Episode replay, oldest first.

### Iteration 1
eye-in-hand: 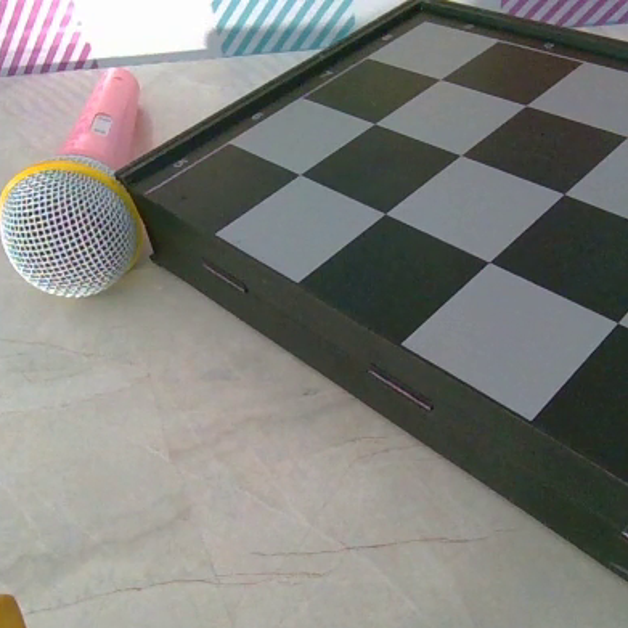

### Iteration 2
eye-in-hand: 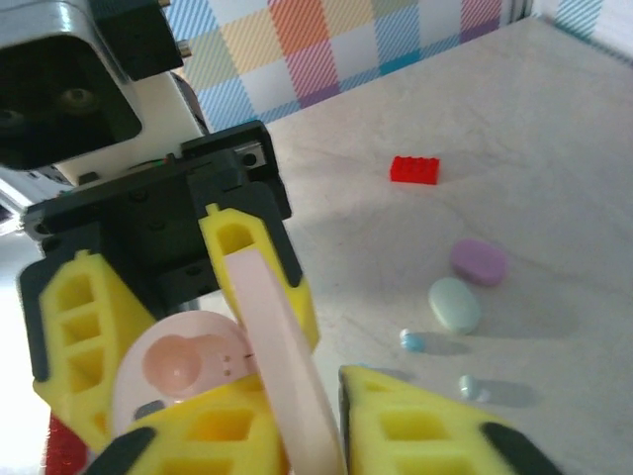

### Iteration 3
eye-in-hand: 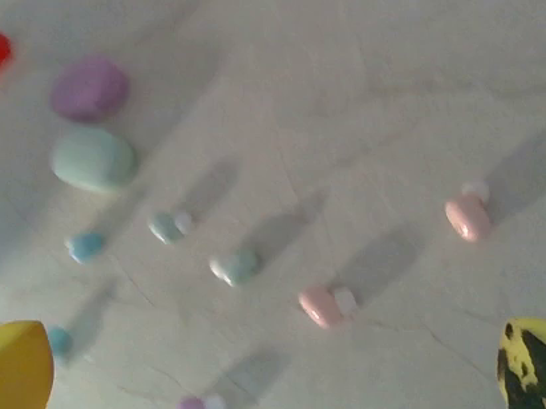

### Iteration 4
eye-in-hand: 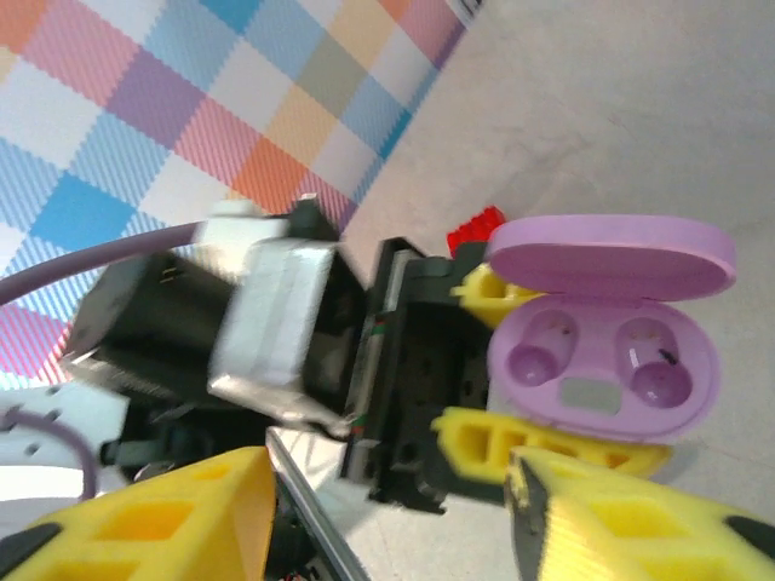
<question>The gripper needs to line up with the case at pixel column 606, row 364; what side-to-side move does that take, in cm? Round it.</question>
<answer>right: 6 centimeters</answer>
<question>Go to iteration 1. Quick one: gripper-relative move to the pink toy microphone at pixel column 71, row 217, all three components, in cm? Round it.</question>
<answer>left: 9 centimeters, up: 3 centimeters, forward: 16 centimeters</answer>
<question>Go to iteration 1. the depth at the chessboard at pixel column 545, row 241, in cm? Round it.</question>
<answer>approx. 19 centimeters</answer>
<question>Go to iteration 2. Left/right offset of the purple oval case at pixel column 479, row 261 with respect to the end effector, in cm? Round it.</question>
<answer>right: 18 centimeters</answer>
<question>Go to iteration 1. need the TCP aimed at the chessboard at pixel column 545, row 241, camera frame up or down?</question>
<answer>up</answer>
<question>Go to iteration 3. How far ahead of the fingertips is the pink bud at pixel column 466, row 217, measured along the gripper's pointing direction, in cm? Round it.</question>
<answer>approx. 13 centimeters</answer>
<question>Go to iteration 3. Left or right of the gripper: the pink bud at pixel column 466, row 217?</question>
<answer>right</answer>
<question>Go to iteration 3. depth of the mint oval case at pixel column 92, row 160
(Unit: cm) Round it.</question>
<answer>approx. 34 centimeters</answer>
